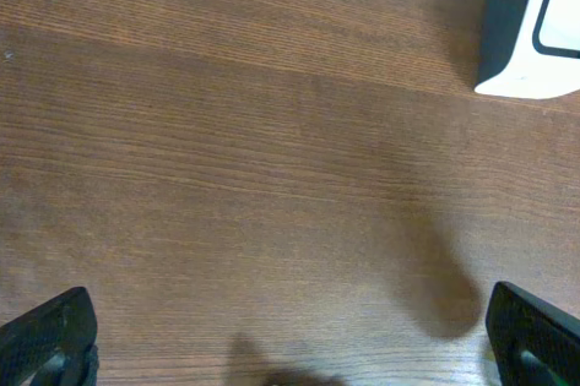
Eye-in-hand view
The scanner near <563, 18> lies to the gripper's right.
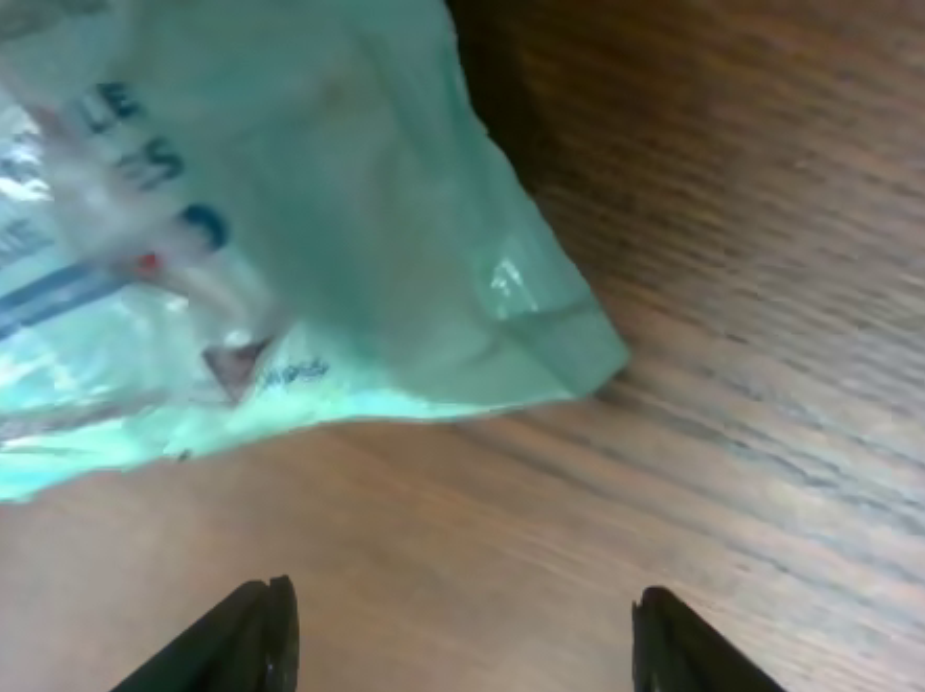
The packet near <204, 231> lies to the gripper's left.
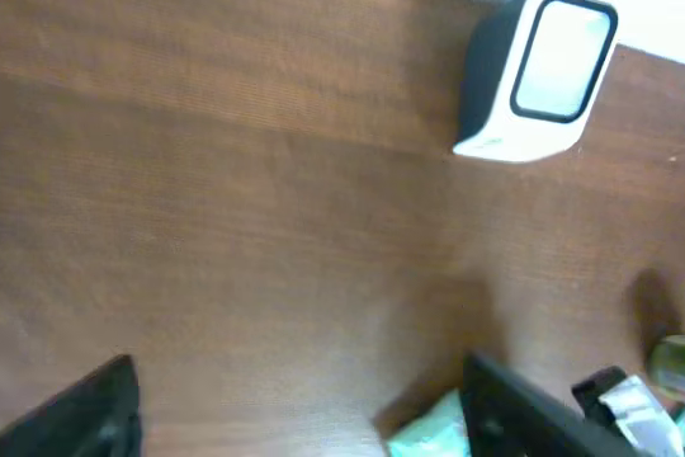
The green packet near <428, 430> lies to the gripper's right.
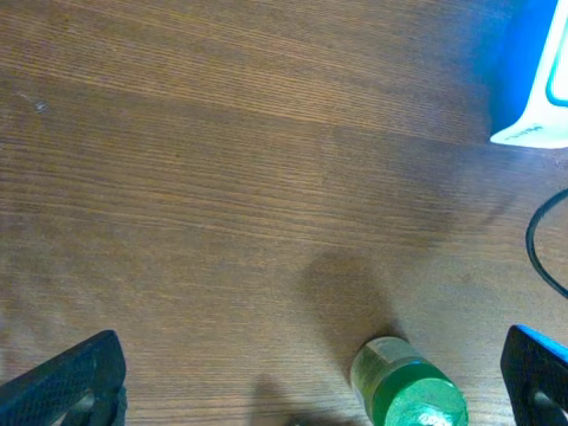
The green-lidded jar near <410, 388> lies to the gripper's right.
